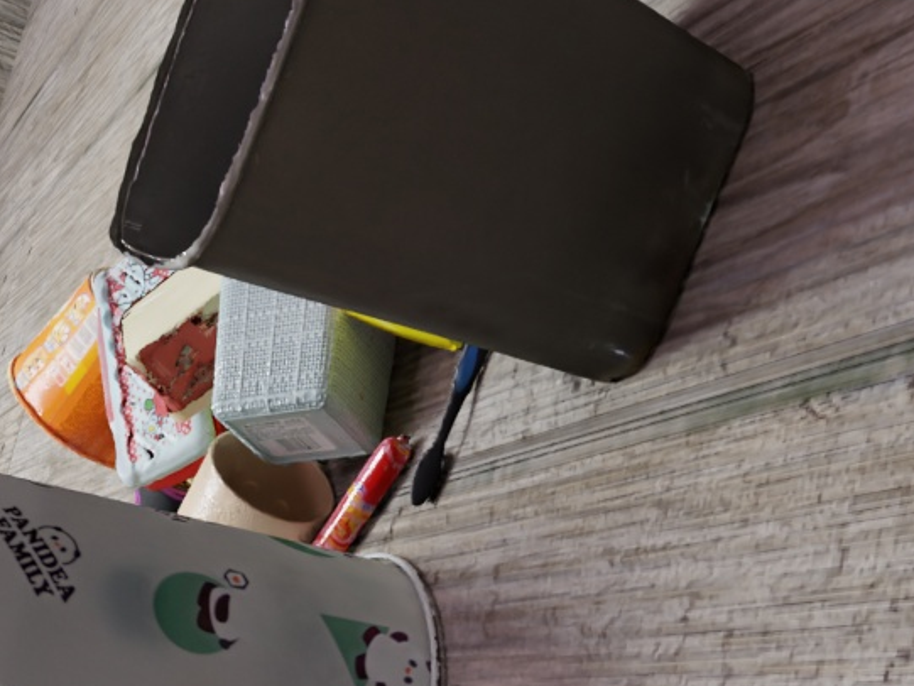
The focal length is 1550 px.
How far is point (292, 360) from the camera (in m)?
0.871
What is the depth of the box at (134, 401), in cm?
113.0
